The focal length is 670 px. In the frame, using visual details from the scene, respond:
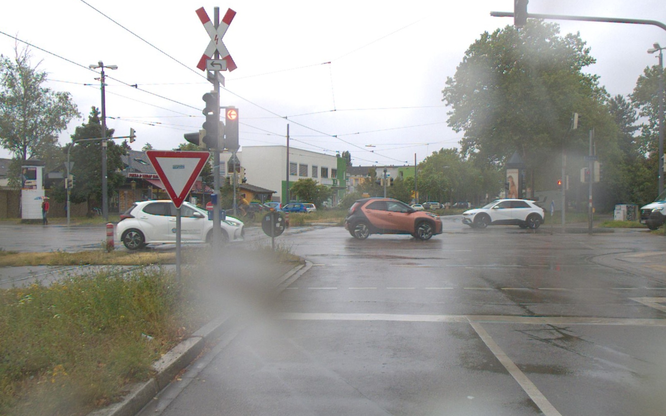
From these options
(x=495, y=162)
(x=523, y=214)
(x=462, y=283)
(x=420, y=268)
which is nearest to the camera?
(x=462, y=283)

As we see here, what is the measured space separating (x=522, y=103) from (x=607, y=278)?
138 feet

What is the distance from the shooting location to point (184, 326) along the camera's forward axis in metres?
7.48

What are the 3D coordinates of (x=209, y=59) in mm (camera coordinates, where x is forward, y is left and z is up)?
(13711, 2512, 2877)

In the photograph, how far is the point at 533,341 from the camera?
737 cm

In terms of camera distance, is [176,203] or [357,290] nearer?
[176,203]

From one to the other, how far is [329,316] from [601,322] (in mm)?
3563

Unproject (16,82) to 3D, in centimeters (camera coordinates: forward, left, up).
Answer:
(5200, 2407, 913)

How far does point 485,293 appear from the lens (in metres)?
11.2

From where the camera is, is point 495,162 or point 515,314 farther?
point 495,162

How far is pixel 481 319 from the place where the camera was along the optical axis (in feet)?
28.6

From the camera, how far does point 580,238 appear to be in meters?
25.5

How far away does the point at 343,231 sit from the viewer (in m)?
25.1

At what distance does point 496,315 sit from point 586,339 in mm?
1583

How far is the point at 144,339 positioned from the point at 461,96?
2168 inches

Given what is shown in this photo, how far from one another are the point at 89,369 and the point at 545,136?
50884mm

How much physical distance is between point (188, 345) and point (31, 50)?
402 cm

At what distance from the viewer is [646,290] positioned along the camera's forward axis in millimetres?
11538

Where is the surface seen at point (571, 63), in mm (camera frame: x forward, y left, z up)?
(56313, -20412, 11784)

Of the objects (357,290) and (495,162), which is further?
(495,162)

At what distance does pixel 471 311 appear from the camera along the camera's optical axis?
9.34 metres

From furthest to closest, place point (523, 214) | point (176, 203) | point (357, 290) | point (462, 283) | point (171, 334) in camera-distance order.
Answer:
point (523, 214), point (462, 283), point (357, 290), point (176, 203), point (171, 334)

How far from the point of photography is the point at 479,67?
177 ft
